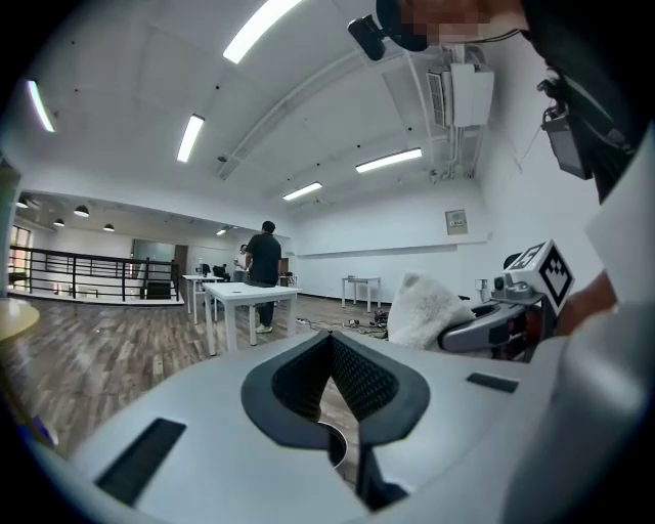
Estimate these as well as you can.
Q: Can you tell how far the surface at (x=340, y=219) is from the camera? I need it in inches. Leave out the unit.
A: 181.1
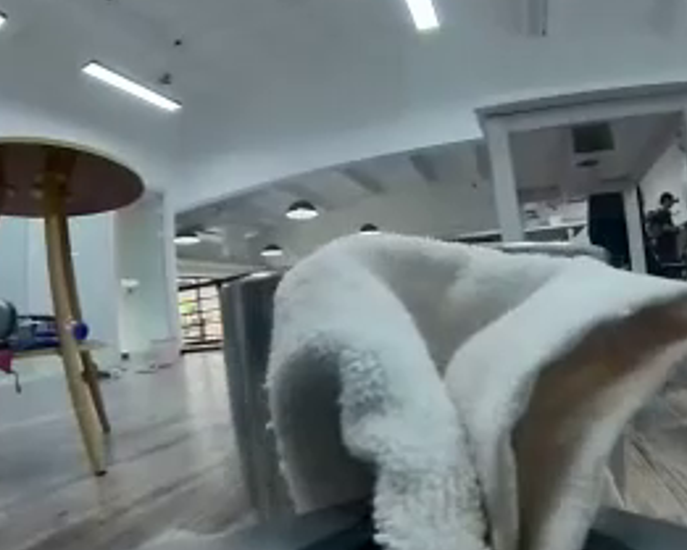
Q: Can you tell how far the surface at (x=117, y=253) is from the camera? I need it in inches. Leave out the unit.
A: 199.7
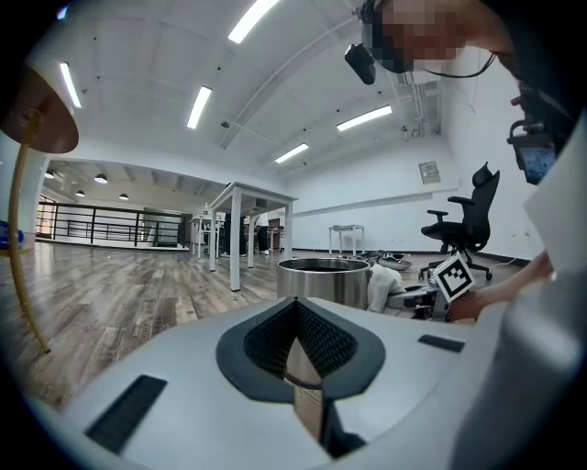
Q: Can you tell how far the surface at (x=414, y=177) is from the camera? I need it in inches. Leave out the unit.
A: 104.8
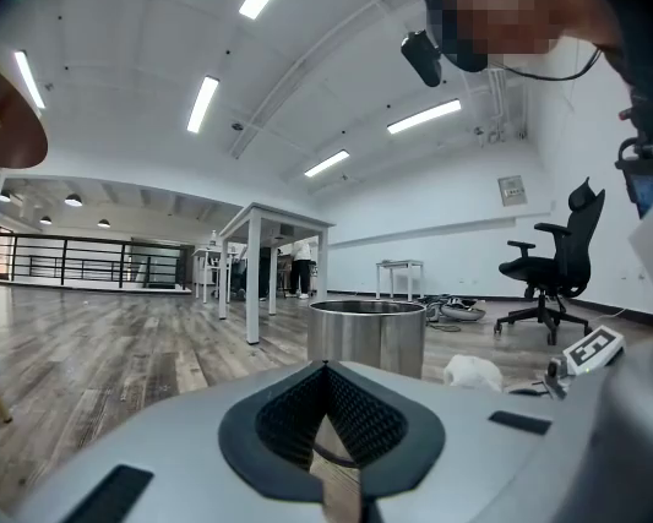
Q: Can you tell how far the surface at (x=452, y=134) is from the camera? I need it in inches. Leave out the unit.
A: 113.5
